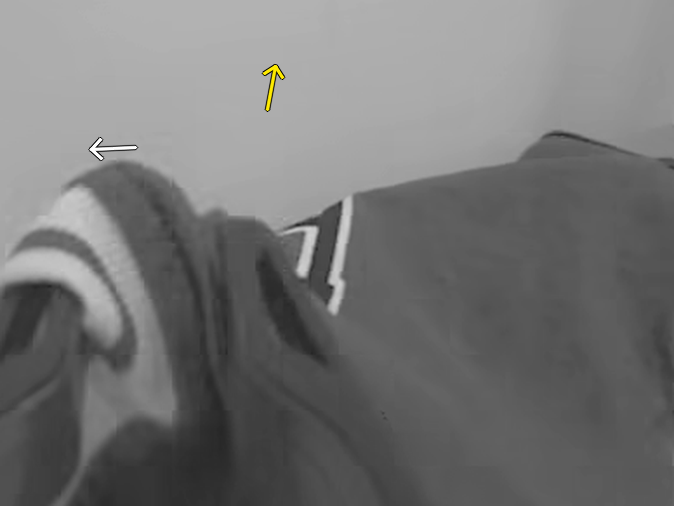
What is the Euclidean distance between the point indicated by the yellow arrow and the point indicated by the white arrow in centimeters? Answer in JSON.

{"value_cm": 26.2}

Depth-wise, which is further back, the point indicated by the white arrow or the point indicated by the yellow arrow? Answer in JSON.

{"value": "point indicated by the yellow arrow"}

